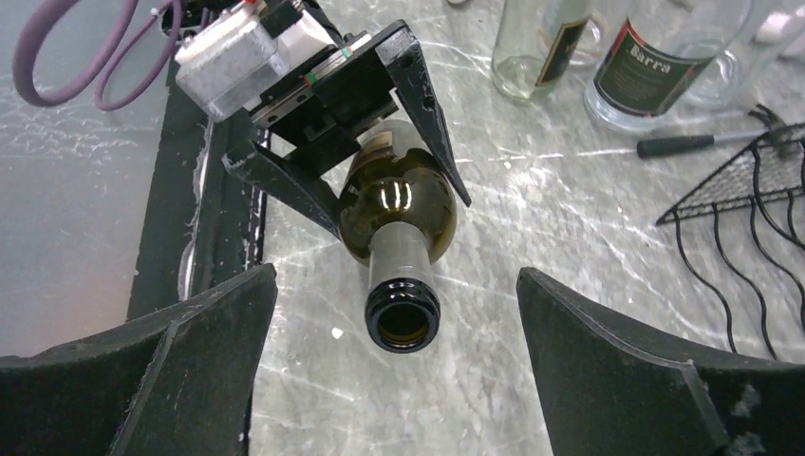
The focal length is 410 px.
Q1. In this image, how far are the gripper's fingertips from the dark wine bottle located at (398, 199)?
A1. 80 mm

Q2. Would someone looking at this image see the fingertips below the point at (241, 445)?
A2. no

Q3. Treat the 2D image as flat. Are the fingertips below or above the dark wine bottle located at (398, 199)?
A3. below

